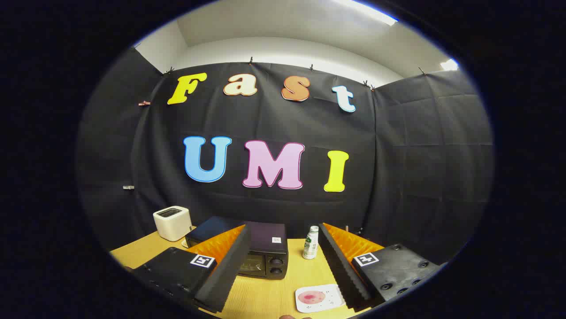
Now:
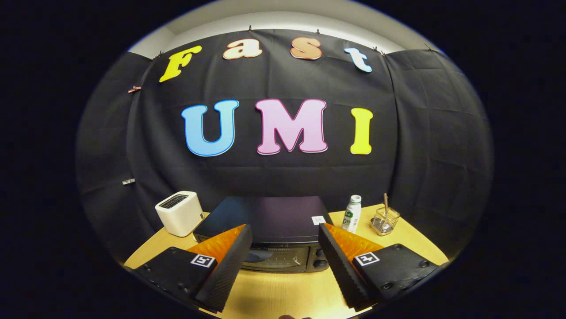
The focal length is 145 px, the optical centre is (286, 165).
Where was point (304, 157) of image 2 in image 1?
[281, 191]
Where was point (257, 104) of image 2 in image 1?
[246, 144]
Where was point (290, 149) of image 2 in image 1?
[270, 184]
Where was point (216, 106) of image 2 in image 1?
[213, 140]
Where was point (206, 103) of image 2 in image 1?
[205, 136]
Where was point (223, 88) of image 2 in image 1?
[220, 123]
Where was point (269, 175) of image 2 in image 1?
[250, 204]
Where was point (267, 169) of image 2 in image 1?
[250, 199]
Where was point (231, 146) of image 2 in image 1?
[221, 176]
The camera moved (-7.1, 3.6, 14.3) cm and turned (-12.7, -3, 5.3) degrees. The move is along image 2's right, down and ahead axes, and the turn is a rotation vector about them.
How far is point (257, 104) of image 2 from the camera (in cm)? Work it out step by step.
In image 1: (246, 144)
Lens distortion: too large to triangulate
Depth by eye ≈ 64.8 cm
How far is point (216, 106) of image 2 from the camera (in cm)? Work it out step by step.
In image 1: (213, 140)
Lens distortion: too large to triangulate
Depth by eye ≈ 62.0 cm
